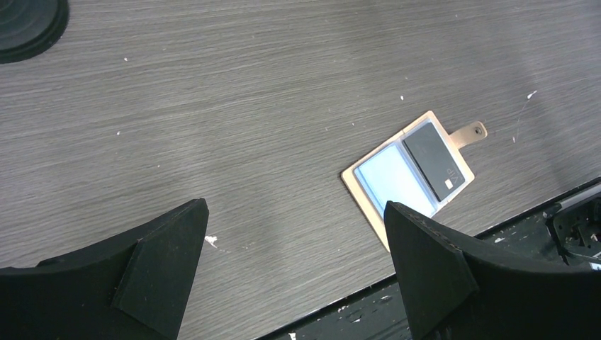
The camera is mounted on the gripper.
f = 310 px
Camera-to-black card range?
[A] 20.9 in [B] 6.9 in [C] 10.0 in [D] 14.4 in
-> [D] 14.4 in
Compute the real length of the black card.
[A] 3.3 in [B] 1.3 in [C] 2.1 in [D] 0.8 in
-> [A] 3.3 in
